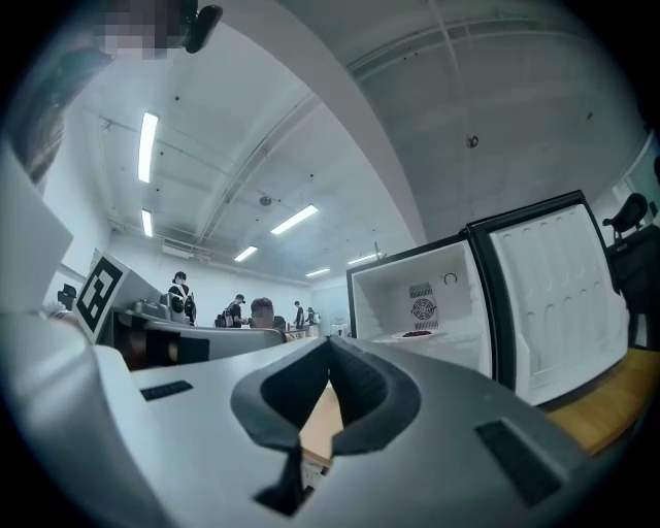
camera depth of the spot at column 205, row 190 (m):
2.3
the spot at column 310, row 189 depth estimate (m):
2.9
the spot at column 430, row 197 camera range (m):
2.9
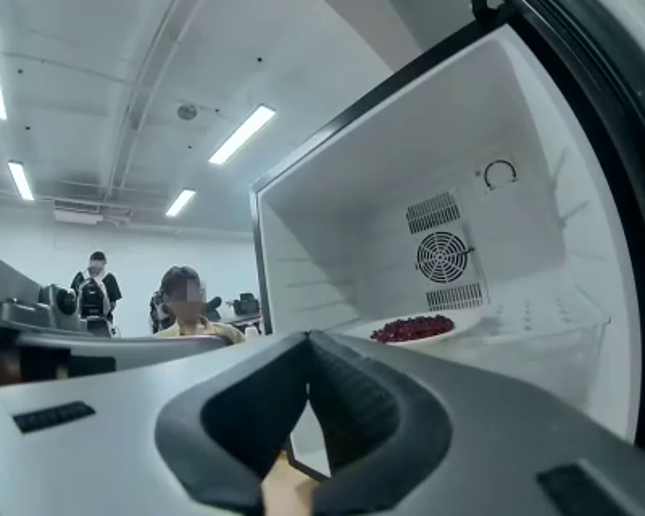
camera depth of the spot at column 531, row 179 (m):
0.3
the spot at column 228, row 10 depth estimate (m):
1.4
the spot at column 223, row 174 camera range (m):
3.9
